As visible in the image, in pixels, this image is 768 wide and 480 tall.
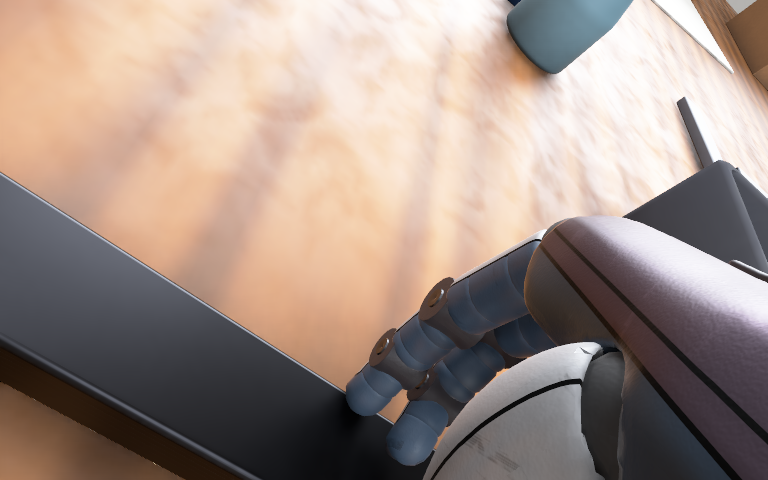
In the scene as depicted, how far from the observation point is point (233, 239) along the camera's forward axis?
0.617 ft

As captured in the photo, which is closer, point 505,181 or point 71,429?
point 71,429

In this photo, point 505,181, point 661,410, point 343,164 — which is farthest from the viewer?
point 505,181

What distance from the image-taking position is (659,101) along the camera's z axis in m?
0.61

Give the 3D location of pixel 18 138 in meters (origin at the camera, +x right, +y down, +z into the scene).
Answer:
(-0.100, -0.028, 0.160)

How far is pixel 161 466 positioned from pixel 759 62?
4.509 feet

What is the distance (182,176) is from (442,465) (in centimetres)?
13.6

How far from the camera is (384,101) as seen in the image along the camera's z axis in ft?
0.93

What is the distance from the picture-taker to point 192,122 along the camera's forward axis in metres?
0.20

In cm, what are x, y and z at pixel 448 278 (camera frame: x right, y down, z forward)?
(1.6, 1.0, 14.7)

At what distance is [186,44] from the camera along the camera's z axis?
0.22 meters

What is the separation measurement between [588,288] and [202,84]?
17.0 cm

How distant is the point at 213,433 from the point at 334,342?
6.4 cm

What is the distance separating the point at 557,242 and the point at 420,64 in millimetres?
239

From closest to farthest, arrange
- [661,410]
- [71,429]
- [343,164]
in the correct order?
1. [661,410]
2. [71,429]
3. [343,164]

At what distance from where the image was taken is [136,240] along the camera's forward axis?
167mm

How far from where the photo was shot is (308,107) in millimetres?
245

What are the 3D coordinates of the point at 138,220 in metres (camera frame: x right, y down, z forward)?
(-0.071, -0.006, 0.171)

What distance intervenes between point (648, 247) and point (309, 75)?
196 mm

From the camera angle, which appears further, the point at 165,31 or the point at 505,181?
the point at 505,181

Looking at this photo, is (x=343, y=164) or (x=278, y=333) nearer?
(x=278, y=333)

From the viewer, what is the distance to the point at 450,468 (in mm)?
84

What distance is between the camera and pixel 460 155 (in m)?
0.30
